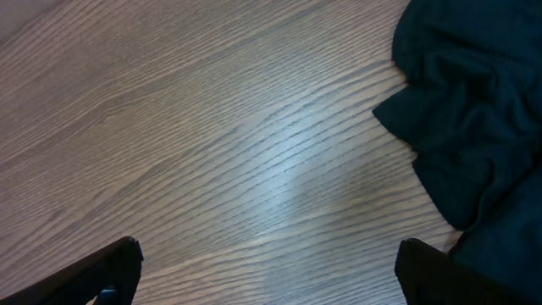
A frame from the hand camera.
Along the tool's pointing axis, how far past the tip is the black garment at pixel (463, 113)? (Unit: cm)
Approx. 16.5 cm.
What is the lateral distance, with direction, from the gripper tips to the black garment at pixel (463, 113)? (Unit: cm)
It comes to 17.3 cm right.
